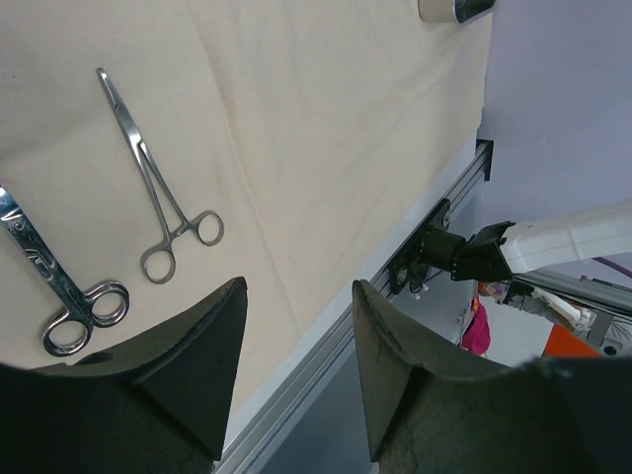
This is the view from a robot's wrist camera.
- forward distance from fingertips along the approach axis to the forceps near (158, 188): 0.106 m
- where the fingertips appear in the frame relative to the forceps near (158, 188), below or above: below
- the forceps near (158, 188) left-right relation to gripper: left
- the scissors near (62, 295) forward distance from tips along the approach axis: 0.033 m
